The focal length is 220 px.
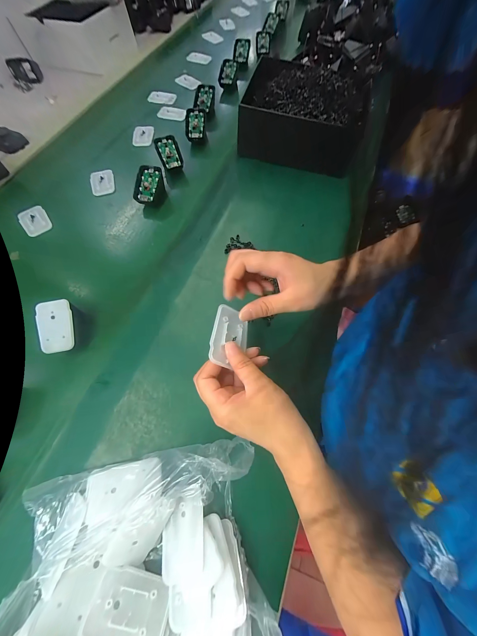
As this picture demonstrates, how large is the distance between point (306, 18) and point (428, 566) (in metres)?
1.075

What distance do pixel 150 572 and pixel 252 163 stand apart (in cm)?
62.4

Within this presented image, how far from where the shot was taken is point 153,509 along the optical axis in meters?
0.184

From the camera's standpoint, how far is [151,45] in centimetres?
65.3

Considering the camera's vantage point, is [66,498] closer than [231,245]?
Yes

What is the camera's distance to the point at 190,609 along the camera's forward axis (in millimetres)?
191

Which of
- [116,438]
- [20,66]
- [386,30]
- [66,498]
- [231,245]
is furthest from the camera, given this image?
[386,30]

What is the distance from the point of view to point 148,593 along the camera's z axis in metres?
0.199

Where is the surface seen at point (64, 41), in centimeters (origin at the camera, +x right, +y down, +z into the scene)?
(-42.5, -67.5, 53.0)

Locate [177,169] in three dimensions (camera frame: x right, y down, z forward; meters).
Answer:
(-0.122, -0.294, 0.431)

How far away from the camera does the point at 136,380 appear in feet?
0.953

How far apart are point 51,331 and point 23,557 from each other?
23.6 cm

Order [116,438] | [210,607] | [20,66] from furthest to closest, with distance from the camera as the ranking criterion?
1. [20,66]
2. [116,438]
3. [210,607]

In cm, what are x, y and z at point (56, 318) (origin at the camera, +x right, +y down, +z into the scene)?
(-24.5, 0.1, 29.1)

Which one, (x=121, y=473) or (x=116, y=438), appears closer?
(x=121, y=473)

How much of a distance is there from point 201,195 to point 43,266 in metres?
0.487

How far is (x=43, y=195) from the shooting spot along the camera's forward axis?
48.9 cm

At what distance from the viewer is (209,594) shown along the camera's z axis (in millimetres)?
192

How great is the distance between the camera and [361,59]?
519mm

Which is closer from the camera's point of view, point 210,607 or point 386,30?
point 210,607

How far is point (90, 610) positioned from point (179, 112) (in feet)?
2.643

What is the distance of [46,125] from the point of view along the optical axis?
540mm

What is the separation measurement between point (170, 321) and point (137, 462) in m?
0.180
